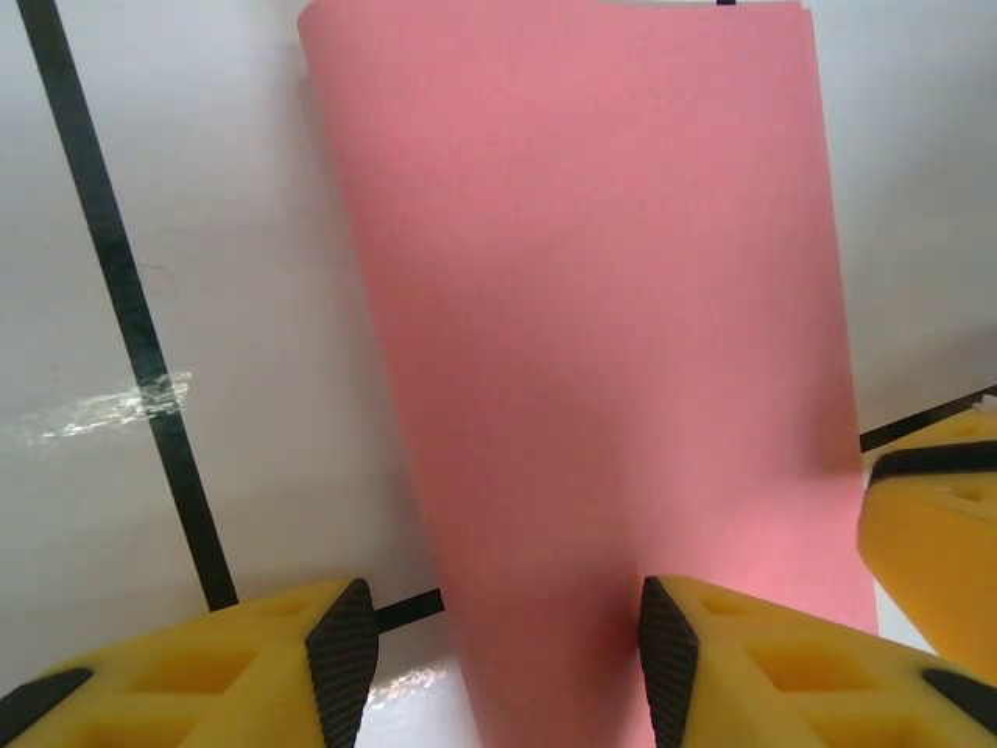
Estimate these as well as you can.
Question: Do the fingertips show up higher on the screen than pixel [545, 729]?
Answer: Yes.

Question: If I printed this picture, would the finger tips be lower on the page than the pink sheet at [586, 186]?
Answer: Yes.

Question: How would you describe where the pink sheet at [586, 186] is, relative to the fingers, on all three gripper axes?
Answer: Right by 0.5 inches, then up by 2.3 inches, then forward by 0.9 inches.

